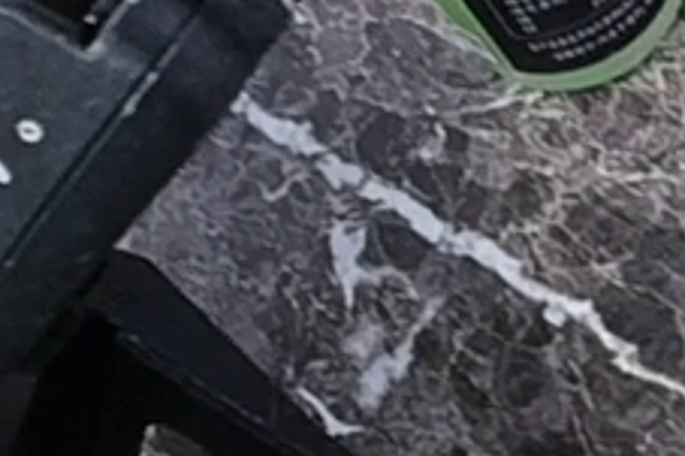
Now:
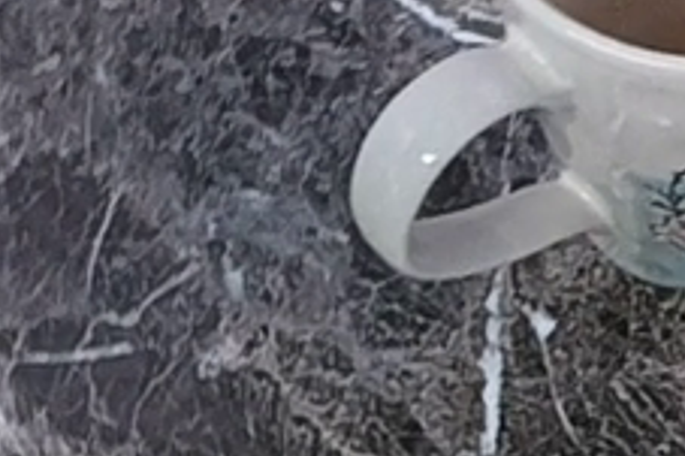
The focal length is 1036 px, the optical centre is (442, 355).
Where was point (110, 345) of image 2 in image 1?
out of view
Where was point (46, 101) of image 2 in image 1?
out of view
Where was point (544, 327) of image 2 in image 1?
out of view
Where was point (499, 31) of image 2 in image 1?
out of view
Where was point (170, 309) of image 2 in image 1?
out of view
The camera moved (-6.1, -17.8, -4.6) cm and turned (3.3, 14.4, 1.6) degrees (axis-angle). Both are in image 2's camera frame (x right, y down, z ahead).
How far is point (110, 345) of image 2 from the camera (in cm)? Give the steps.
Match in image 1: out of view, so can't triangulate
Depth by eye ~ 32.8 cm
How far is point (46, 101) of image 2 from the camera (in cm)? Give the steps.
Match in image 1: out of view, so can't triangulate
Depth by eye ~ 36.1 cm
